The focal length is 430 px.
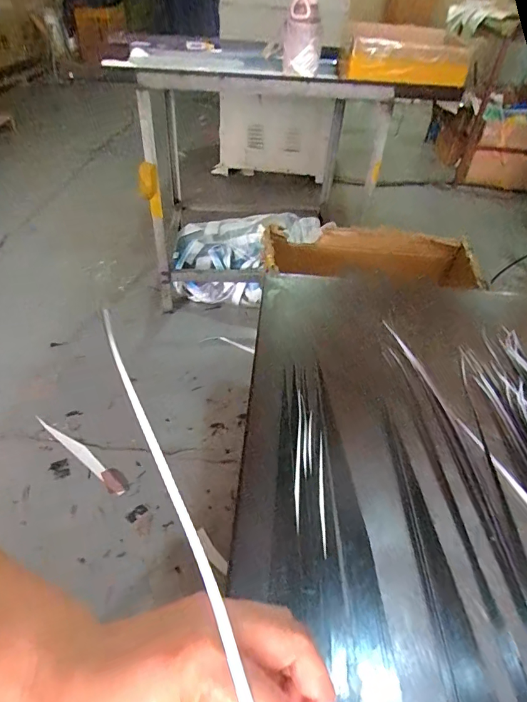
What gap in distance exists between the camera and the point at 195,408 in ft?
4.62

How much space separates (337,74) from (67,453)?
1406 millimetres

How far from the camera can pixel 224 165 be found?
2.42m

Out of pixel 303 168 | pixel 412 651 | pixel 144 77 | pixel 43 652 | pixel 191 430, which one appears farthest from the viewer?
pixel 303 168

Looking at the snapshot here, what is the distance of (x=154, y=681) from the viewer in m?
0.18

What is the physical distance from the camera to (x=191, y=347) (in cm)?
158.7

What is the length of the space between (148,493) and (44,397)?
541 millimetres

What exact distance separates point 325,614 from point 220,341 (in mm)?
1394

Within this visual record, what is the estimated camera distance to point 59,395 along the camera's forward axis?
1442 millimetres

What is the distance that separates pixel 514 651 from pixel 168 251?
1.86m

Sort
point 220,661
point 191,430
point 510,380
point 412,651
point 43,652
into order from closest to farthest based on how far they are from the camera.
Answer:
point 220,661 → point 43,652 → point 412,651 → point 510,380 → point 191,430

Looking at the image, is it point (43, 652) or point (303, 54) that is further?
point (303, 54)

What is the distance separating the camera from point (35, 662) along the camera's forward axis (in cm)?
19.7

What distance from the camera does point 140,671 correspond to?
7.18 inches

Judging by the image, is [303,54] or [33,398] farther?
[33,398]

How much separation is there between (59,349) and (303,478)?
1.45m

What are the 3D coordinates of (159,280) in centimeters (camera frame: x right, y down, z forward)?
(-39.6, -26.8, 164.6)

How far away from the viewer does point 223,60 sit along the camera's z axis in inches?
57.08

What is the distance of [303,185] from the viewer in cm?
260.0

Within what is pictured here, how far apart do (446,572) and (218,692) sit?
0.548 feet

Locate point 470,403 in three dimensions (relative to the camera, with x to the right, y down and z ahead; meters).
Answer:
(0.182, 0.046, 0.381)

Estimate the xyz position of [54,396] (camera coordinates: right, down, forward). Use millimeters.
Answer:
(-690, 152, 1430)

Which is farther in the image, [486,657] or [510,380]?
[510,380]
